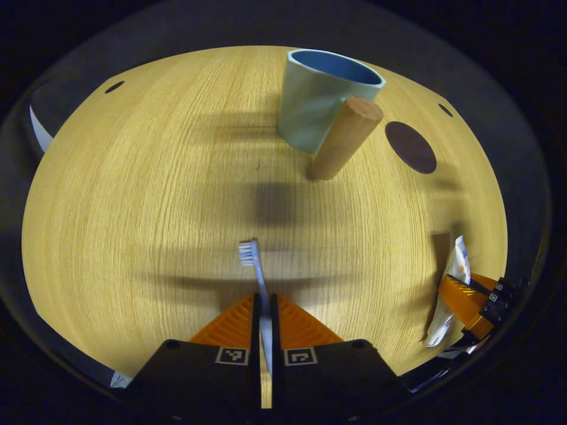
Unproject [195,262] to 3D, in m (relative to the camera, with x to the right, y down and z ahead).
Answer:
(-0.077, 0.051, 0.148)

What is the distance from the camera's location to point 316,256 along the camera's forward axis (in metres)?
0.17

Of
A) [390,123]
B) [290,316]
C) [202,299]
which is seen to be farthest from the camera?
[390,123]

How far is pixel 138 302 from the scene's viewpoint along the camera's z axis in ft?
0.42

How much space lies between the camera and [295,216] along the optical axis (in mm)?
173

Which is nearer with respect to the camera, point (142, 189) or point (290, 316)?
point (290, 316)

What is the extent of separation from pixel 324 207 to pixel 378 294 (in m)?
0.12

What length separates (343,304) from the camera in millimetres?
154

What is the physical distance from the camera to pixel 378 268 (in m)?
0.17

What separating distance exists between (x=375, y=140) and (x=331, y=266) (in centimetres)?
19.1

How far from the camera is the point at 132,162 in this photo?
17.0 centimetres

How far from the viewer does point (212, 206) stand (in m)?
0.16

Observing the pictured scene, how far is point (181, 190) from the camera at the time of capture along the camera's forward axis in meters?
0.17

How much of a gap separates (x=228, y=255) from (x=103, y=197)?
0.607 feet

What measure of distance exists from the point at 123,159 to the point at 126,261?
0.15 meters

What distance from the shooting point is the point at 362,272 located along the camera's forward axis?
0.538 feet

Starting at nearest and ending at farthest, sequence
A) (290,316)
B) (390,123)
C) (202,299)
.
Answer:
(290,316)
(202,299)
(390,123)

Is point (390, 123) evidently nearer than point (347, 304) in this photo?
No

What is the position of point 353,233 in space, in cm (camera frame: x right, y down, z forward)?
(6.9, 2.3, 17.5)

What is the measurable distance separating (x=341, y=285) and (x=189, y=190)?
178 mm

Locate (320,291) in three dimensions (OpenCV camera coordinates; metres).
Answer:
(0.035, 0.082, 0.157)

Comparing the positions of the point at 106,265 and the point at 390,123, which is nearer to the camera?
the point at 106,265

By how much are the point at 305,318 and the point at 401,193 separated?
7.54 inches
